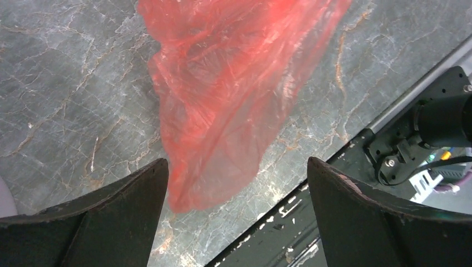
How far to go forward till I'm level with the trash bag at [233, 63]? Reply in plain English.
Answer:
Measured along the approach axis, the fingertips are short of the trash bag by 14.8 cm.
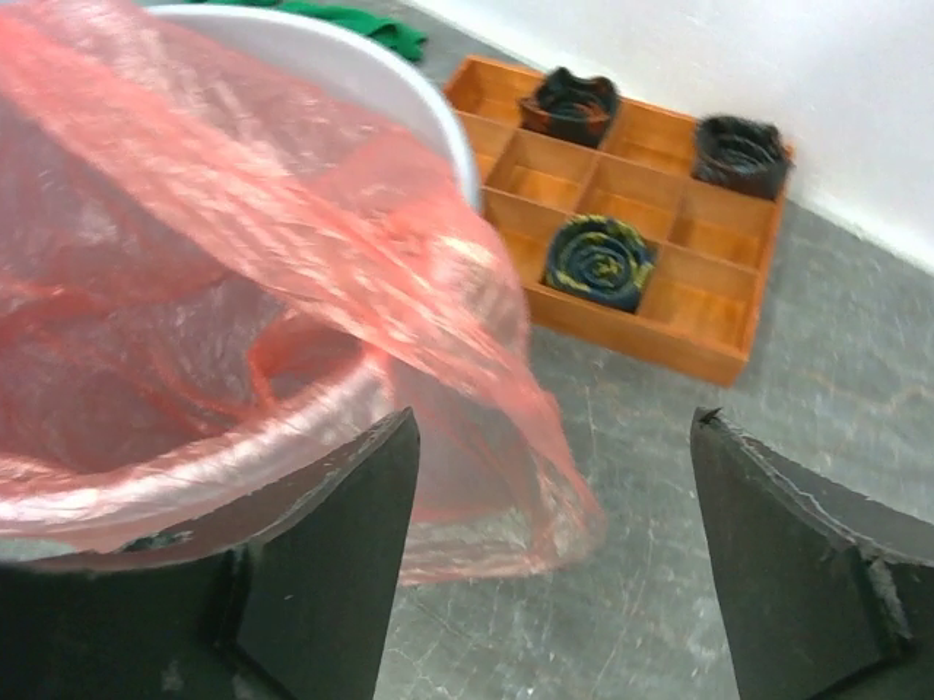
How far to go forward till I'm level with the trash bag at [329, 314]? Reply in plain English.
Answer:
Measured along the approach axis, the fingertips are short of the trash bag by 5.5 cm.
